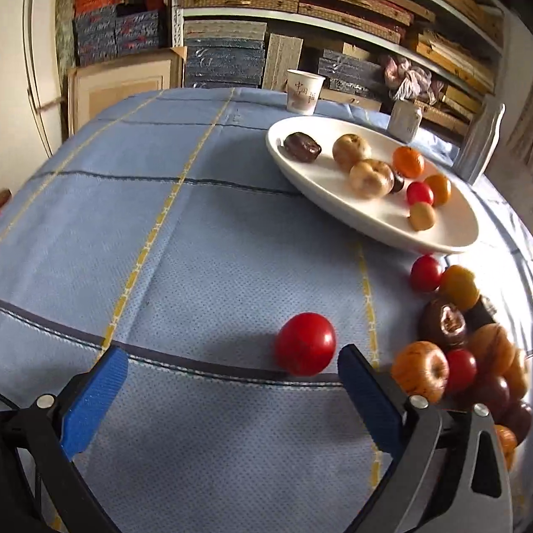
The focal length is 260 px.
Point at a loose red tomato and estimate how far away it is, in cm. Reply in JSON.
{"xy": [305, 344], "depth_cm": 11.0}
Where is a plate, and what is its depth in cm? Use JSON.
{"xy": [320, 189], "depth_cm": 16.7}
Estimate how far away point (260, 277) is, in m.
0.17
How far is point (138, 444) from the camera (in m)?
0.10
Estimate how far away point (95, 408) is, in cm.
7.5
